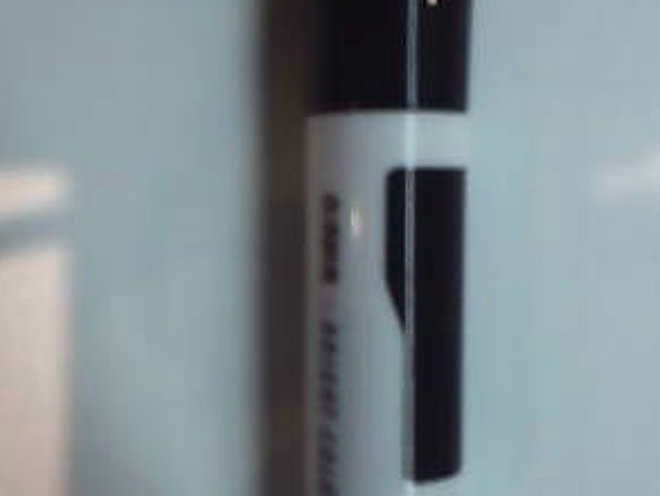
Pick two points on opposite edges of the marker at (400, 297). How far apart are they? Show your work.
Real span ≈ 1.3 cm
Endpoints: (309, 296), (462, 298)
Span in the image = sqrt((462 - 309)^2 + (298 - 296)^2) = 153 px
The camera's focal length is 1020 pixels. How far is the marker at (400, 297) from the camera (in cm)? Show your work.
Depth = focal length * real span / span in the image = 1020 * 1.3 / 153 = 8.7 cm
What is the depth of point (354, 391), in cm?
8.9
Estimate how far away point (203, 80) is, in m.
0.100
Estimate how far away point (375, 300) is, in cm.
8.7
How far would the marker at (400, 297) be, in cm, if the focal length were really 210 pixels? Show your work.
Depth = focal length * real span / span in the image = 210 * 1.3 / 153 = 1.8 cm
